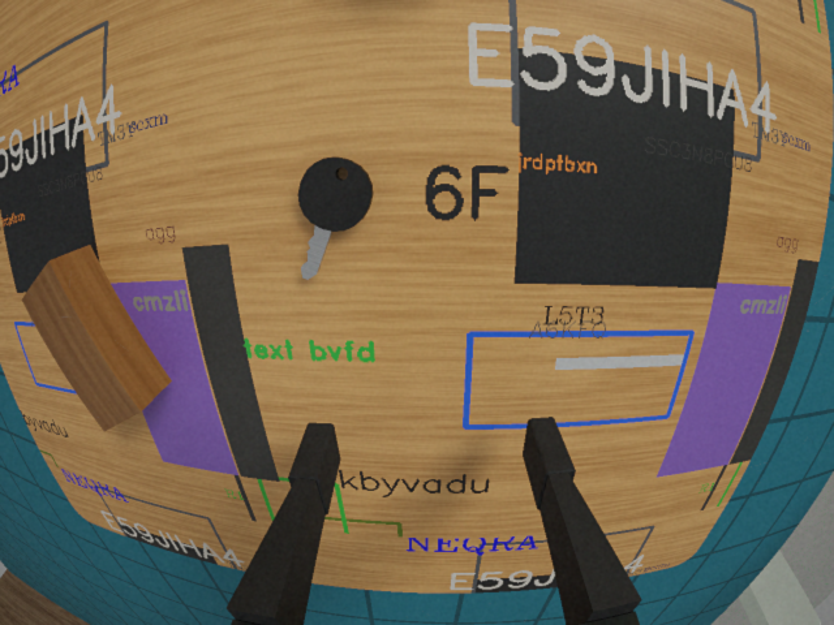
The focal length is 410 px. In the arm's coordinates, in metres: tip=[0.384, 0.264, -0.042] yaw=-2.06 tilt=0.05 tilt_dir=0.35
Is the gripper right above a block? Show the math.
Block: pixel (94, 337)
Spot straight below the gripper: (432, 401)
Gap right in the image ≈ -0.128 m
Gap up in the image ≈ 0.037 m
Image right, in the arm's axes = (cos(yaw), sin(yaw)) = (cos(-2.06), sin(-2.06)) = (-0.470, -0.883)
Image up, in the arm's axes = (-sin(yaw), cos(yaw)) = (0.883, -0.470)
Move = gap right × image right + gap up × image up = -0.128 × (-0.470, -0.883) + 0.037 × (0.883, -0.470) = (0.093, 0.096) m
Goal = tip + move = (0.384, 0.264) + (0.093, 0.096) = (0.477, 0.360) m
Length of the move = √(0.093² + 0.096²) = 0.134 m
Lined up (within 0.02 m)? 0.134 ≥ 0.02, so no
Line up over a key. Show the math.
Key: pixel (331, 203)
Spot straight below the gripper: (432, 401)
Gap right in the image ≈ -0.029 m
Gap up in the image ≈ 0.074 m
Image right, in the arm's axes = (cos(yaw), sin(yaw)) = (cos(-2.06), sin(-2.06)) = (-0.470, -0.883)
Image up, in the arm's axes = (-sin(yaw), cos(yaw)) = (0.883, -0.470)
Move = gap right × image right + gap up × image up = -0.029 × (-0.470, -0.883) + 0.074 × (0.883, -0.470) = (0.079, -0.009) m
Goal = tip + move = (0.384, 0.264) + (0.079, -0.009) = (0.463, 0.255) m
Length of the move = √(0.079² + (-0.009)²) = 0.080 m
Lined up to begin with (within 0.02 m)? 0.080 ≥ 0.02, so no
